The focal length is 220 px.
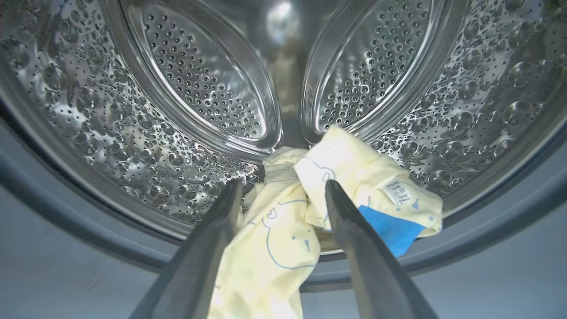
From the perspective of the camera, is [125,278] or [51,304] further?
[125,278]

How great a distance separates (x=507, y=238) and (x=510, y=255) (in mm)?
11

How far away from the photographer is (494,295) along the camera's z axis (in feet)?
0.37

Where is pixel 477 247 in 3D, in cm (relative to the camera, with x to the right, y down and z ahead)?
(12.5, 6.1, 13.5)

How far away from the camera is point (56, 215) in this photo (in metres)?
0.12

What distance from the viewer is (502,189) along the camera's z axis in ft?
0.45

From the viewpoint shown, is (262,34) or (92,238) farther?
(262,34)

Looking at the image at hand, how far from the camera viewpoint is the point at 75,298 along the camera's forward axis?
110 millimetres

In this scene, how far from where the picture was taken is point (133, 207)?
168 mm

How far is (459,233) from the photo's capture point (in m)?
0.15

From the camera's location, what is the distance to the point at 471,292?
0.12 m

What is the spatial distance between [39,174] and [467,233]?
275mm

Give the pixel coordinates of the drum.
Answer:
[132,132]

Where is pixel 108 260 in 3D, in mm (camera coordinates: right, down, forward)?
(-114, 70, 138)

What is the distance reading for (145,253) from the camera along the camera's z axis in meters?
0.16

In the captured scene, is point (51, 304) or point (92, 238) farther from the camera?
point (92, 238)

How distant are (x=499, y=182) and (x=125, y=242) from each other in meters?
0.26

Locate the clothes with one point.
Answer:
[283, 230]

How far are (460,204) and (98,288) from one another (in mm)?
248
